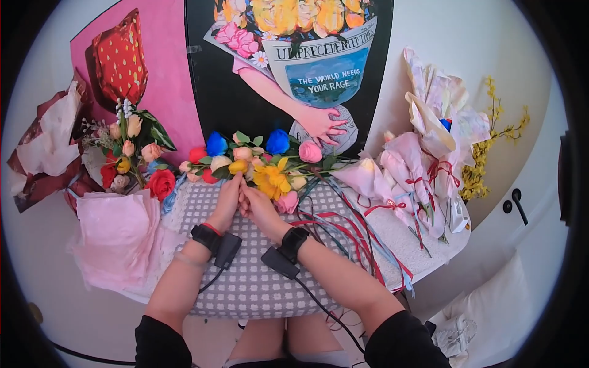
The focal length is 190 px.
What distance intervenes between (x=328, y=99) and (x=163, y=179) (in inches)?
18.58

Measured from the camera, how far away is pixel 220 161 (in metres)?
0.441

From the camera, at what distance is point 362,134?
0.514 m

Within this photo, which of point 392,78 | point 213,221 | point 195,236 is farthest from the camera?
point 392,78

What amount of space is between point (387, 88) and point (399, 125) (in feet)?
0.486

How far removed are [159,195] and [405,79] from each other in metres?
0.732

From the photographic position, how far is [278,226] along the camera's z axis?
331 millimetres

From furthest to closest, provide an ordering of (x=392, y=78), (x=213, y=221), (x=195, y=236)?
(x=392, y=78)
(x=213, y=221)
(x=195, y=236)

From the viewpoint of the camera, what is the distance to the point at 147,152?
332 millimetres

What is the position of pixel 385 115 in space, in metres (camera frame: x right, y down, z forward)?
(0.286, -0.187, 0.473)

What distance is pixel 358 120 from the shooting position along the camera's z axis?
47.9cm

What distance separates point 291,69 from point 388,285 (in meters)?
0.504

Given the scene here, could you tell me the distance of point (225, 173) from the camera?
44.7cm

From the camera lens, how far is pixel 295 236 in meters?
0.315

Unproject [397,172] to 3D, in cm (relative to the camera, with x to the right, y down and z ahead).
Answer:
(29.2, -1.8, 43.6)

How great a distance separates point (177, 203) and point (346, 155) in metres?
0.497

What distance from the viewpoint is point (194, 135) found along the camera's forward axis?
0.455m

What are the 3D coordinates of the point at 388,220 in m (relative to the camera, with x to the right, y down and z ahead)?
(0.256, 0.103, 0.416)

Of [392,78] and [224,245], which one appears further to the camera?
[392,78]

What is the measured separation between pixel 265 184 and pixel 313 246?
18.0 cm

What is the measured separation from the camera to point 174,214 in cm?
40.4

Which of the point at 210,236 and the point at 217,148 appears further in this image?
the point at 217,148

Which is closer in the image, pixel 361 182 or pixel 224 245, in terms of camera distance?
pixel 224 245
